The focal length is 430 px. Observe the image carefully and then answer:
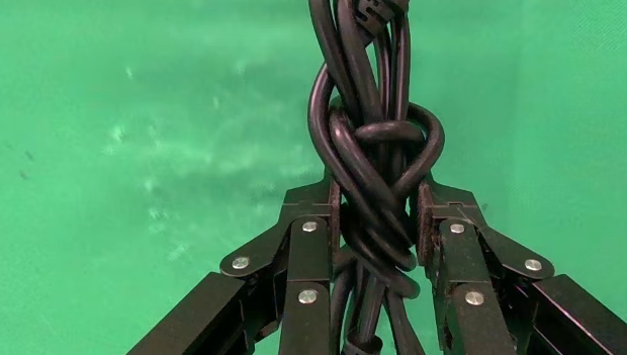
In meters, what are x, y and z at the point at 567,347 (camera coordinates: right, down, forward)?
(0.055, 0.036, 0.091)

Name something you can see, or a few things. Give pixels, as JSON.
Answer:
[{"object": "power cord", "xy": [372, 164]}]

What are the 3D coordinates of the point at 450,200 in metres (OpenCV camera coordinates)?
(0.044, 0.007, 0.136)

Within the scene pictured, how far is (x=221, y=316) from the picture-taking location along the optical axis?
96 millimetres

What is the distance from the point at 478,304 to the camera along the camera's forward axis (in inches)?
3.59

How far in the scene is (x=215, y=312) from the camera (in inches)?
3.71

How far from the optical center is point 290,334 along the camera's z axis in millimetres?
87

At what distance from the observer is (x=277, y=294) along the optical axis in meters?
0.114

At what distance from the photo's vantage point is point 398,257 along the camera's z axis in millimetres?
142

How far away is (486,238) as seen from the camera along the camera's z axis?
117 millimetres

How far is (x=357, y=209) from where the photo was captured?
139 millimetres

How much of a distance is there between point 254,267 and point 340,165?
0.146 ft

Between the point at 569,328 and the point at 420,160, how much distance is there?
0.066 metres
